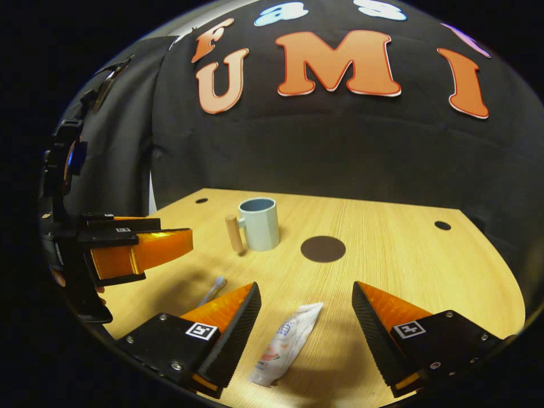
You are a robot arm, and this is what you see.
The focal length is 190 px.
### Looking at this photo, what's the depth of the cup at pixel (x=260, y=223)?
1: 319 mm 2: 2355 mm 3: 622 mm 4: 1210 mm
1

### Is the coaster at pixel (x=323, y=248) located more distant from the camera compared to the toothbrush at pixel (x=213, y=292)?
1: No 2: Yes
2

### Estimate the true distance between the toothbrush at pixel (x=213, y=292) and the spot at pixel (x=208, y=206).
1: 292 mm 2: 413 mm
2

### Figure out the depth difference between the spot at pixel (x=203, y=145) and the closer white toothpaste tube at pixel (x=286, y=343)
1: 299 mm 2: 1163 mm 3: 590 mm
3

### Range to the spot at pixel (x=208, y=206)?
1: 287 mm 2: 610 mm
2

